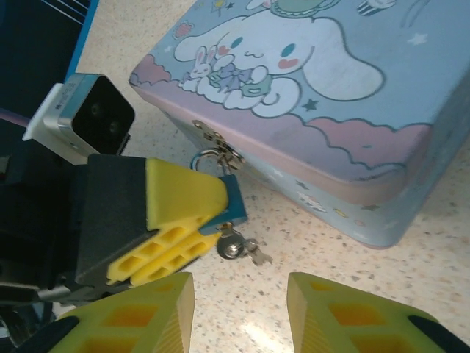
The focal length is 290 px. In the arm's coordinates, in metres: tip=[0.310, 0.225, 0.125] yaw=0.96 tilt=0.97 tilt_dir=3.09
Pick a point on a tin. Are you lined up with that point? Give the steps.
Tin: pixel (308, 95)
Spot straight below the gripper: (352, 278)
Gap right in the picture ~ 0.025 m, after correcting for the viewing angle (in raw pixels, the point is left of the landing spot)
Gap up in the picture ~ 0.067 m
Picture right, in the arm's axes = (cos(yaw), sin(yaw)) = (cos(0.96), sin(0.96)) = (0.574, 0.819)
Picture up, in the arm's axes = (-sin(yaw), cos(yaw)) = (-0.819, 0.574)
Move = gap right * picture right + gap up * picture up = 0.025 * (0.574, 0.819) + 0.067 * (-0.819, 0.574) = (-0.041, 0.059) m
Target = tip + move = (0.310, 0.225) + (-0.041, 0.059) = (0.269, 0.284) m
Length of the move = sqrt((-0.041)**2 + 0.059**2) = 0.072 m
Lined up (within 0.02 m)? 0.072 >= 0.02, so no
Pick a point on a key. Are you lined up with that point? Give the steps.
Key: pixel (232, 247)
Spot straight below the gripper: (352, 278)
Gap right in the picture ~ -0.024 m
Gap up in the picture ~ 0.016 m
Picture right, in the arm's axes = (cos(yaw), sin(yaw)) = (cos(0.96), sin(0.96)) = (0.574, 0.819)
Picture up, in the arm's axes = (-sin(yaw), cos(yaw)) = (-0.819, 0.574)
Move = gap right * picture right + gap up * picture up = -0.024 * (0.574, 0.819) + 0.016 * (-0.819, 0.574) = (-0.027, -0.010) m
Target = tip + move = (0.310, 0.225) + (-0.027, -0.010) = (0.283, 0.215) m
Length of the move = sqrt((-0.027)**2 + (-0.010)**2) = 0.029 m
Lined up (within 0.02 m)? 0.029 >= 0.02, so no
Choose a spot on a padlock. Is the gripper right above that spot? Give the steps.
Padlock: pixel (233, 207)
Spot straight below the gripper: (352, 278)
Gap right in the picture ~ -0.023 m
Gap up in the picture ~ 0.034 m
Picture right, in the arm's axes = (cos(yaw), sin(yaw)) = (cos(0.96), sin(0.96)) = (0.574, 0.819)
Picture up, in the arm's axes = (-sin(yaw), cos(yaw)) = (-0.819, 0.574)
Move = gap right * picture right + gap up * picture up = -0.023 * (0.574, 0.819) + 0.034 * (-0.819, 0.574) = (-0.041, 0.001) m
Target = tip + move = (0.310, 0.225) + (-0.041, 0.001) = (0.269, 0.226) m
Length of the move = sqrt((-0.041)**2 + 0.001**2) = 0.041 m
Lined up (within 0.02 m)? 0.041 >= 0.02, so no
